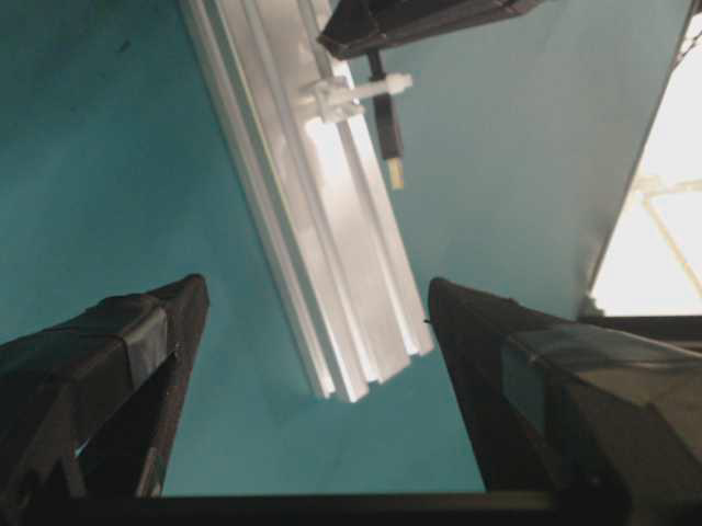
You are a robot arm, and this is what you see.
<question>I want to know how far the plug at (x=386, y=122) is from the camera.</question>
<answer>29.8 centimeters.</answer>
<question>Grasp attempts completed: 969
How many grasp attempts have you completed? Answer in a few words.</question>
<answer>969 grasp attempts</answer>
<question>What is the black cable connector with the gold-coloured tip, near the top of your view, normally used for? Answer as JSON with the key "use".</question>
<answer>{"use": "connecting a cable to a device"}</answer>
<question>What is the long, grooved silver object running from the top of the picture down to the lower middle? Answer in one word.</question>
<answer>Rail</answer>
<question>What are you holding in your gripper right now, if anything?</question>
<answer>Nothing</answer>
